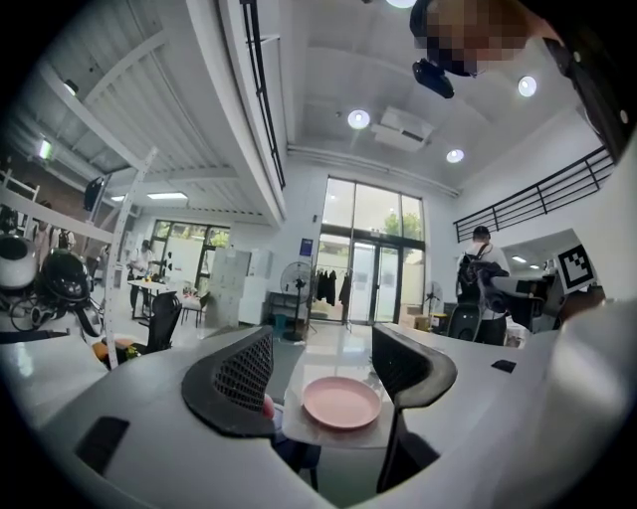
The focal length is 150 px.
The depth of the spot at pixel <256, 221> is 3.6 m.
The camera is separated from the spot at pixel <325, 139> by 4.3 m.
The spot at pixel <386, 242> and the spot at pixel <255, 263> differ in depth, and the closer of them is the spot at pixel <255, 263>.
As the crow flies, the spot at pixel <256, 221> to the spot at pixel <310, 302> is 2.4 m.
